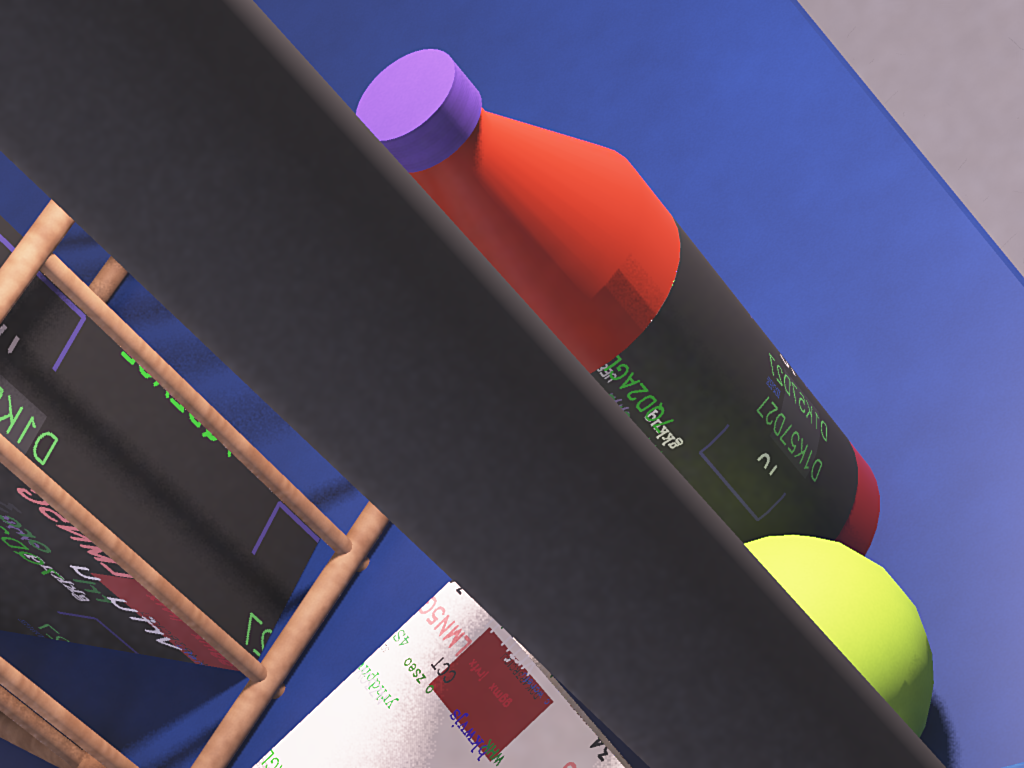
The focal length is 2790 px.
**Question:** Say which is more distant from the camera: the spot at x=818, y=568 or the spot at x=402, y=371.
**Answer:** spot at x=818, y=568

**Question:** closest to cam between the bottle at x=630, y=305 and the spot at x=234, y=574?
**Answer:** bottle at x=630, y=305

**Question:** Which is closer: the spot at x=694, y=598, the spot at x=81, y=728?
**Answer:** spot at x=694, y=598

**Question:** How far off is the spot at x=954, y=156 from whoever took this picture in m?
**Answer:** 2.299

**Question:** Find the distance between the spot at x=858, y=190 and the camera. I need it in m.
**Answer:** 0.910

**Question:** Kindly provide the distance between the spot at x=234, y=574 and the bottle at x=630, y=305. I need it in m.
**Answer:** 0.241

